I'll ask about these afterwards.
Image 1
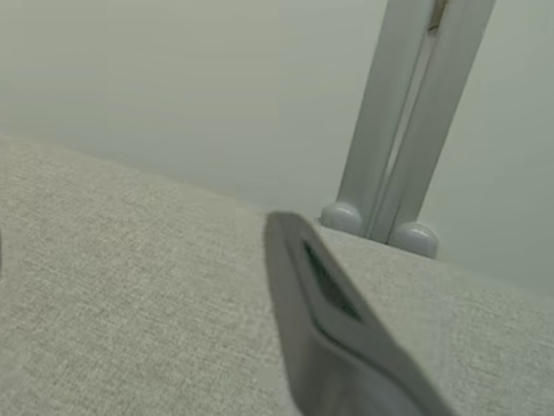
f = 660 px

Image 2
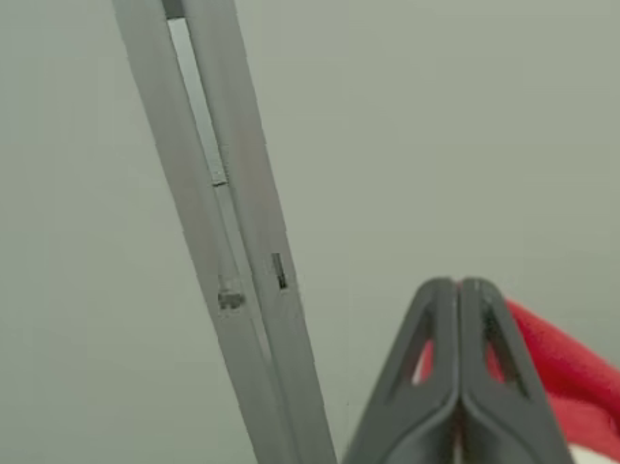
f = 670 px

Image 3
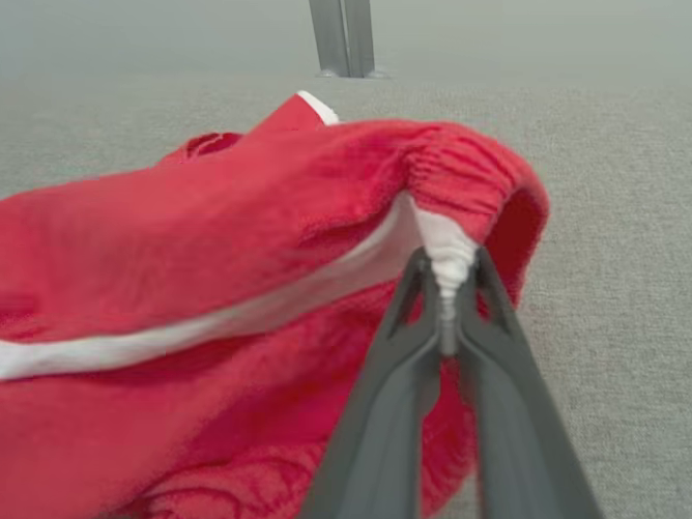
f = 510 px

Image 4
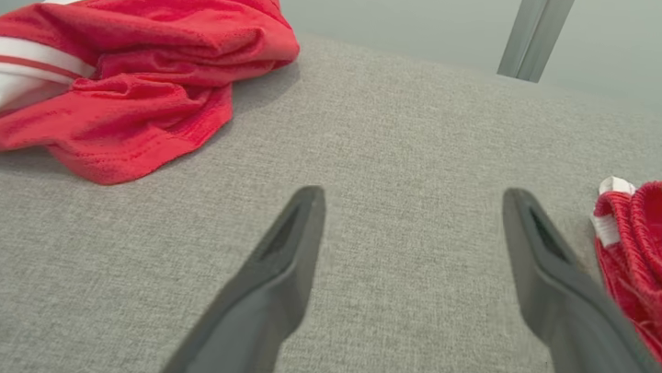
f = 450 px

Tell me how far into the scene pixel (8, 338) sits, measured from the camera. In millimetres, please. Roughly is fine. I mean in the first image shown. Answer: I'd estimate 222 millimeters.
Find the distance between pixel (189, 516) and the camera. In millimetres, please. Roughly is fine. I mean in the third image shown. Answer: I'd estimate 145 millimeters.
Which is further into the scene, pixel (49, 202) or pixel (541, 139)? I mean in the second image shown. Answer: Farther: pixel (541, 139)
